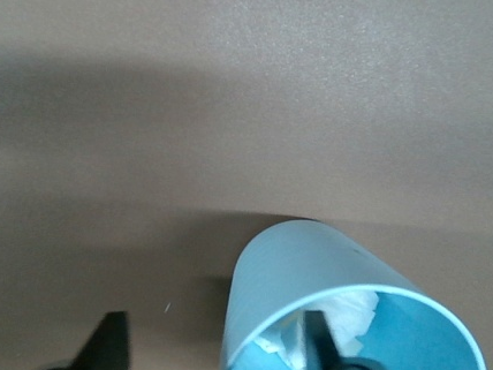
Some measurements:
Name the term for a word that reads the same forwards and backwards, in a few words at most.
A palindrome

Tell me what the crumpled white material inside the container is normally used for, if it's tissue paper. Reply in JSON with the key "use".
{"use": "wiping or cleaning"}

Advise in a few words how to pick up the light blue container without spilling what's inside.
Grip its sides gently, keeping it upright

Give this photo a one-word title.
Container

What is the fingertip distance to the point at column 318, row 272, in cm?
5.7

